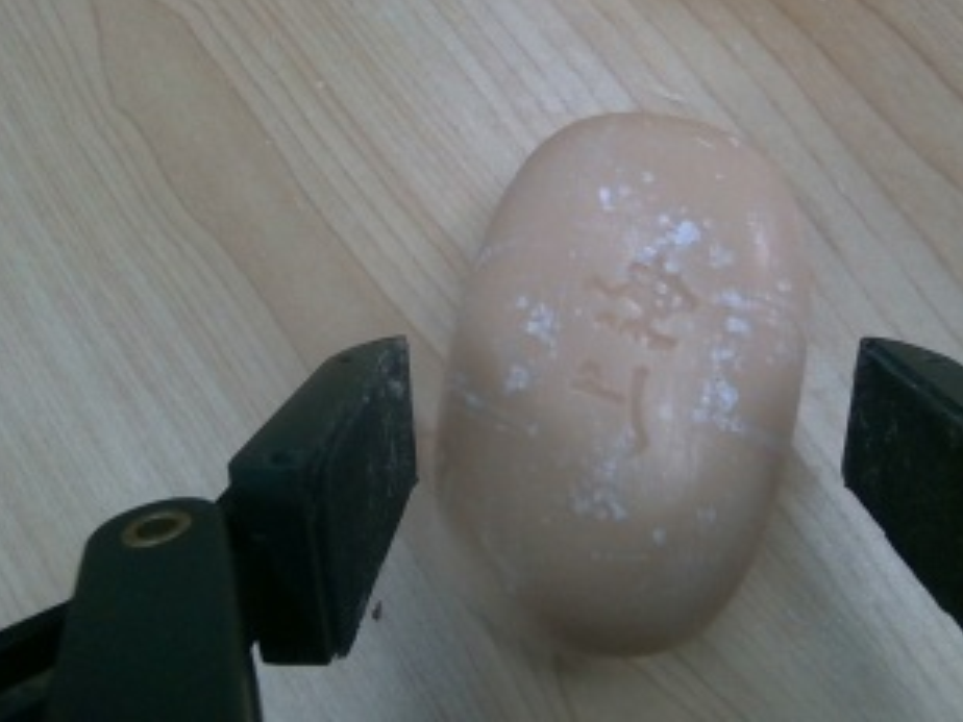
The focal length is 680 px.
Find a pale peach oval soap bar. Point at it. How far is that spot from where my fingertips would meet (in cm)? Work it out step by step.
Where the fingertips would meet: at (631, 386), depth: about 11.2 cm
Pale peach oval soap bar: at (620, 386), depth: about 10.2 cm
Ahead = object depth - fingertip depth = 10.2 - 11.2 = -1.0 cm
Right of the fingertips: about -0.2 cm
Down from the fingertips: about -0.1 cm
Total distance = sqrt(ahead^2 + right^2 + down^2) = sqrt((-1.0)^2 + (-0.2)^2 + (-0.1)^2) = 1.0 cm
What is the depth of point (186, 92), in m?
0.145
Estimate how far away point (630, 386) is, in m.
0.102
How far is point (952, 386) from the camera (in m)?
0.081
